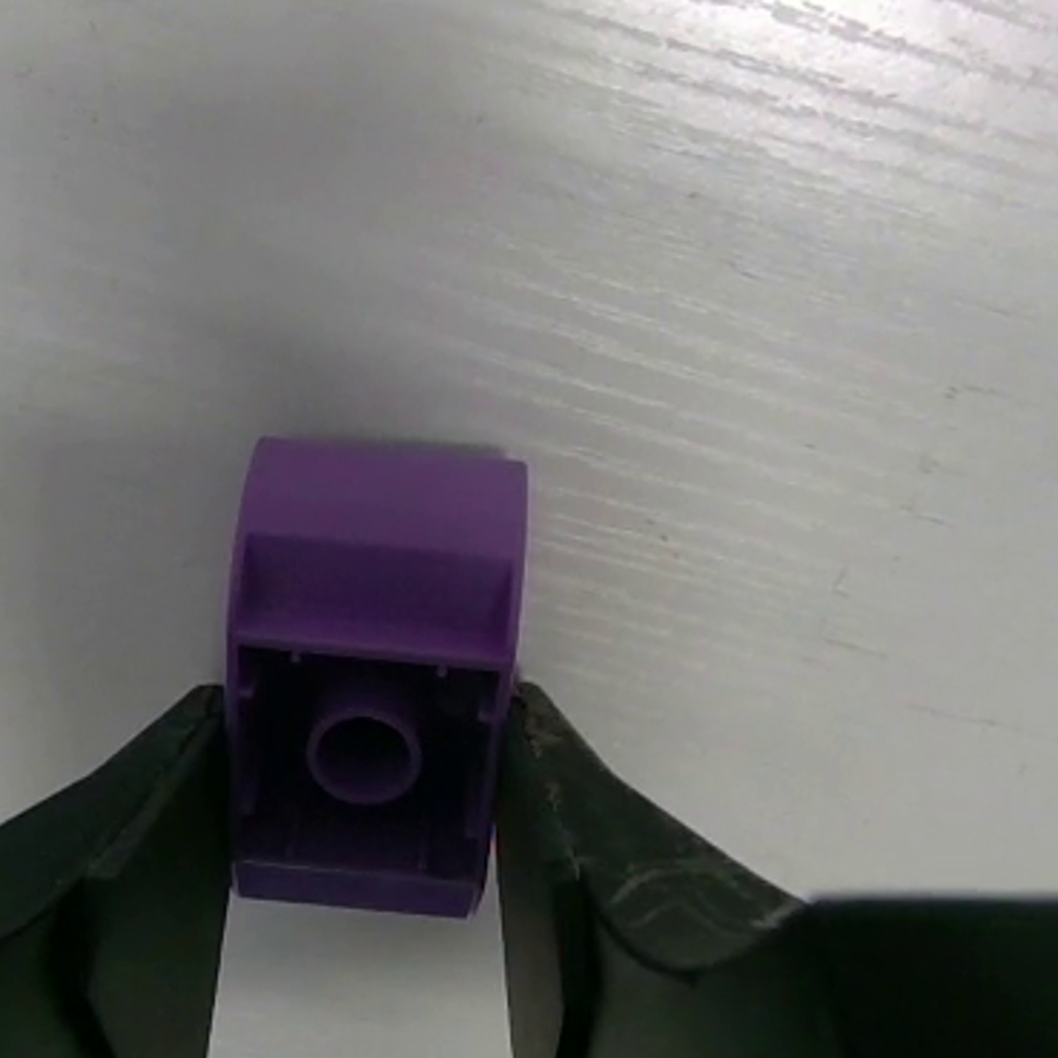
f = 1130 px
Judging from the image, the purple lego is about 56mm long.
The span of the purple lego from edge to edge is 32mm.
